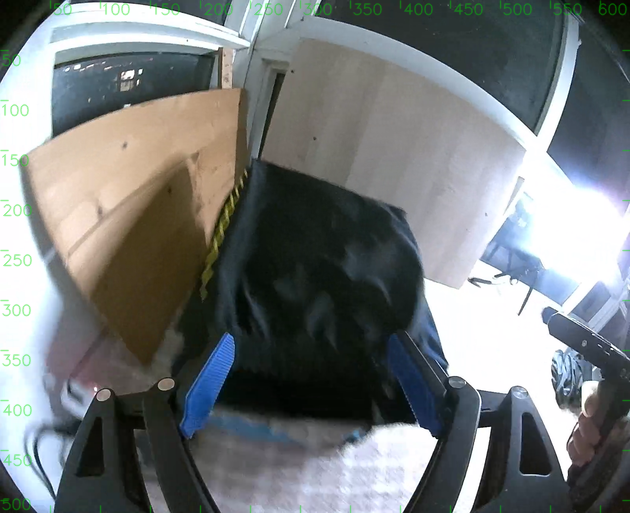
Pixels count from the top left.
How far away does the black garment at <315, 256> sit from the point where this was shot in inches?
8.0
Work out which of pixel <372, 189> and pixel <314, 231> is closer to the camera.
pixel <314, 231>
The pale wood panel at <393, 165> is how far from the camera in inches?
16.0
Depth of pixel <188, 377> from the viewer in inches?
2.7
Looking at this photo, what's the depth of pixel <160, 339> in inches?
10.3
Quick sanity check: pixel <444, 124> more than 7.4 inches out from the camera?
yes
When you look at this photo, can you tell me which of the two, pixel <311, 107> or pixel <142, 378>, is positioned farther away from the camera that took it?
pixel <311, 107>
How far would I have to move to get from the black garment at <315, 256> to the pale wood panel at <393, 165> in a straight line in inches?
12.1
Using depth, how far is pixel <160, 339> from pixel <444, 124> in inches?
22.7
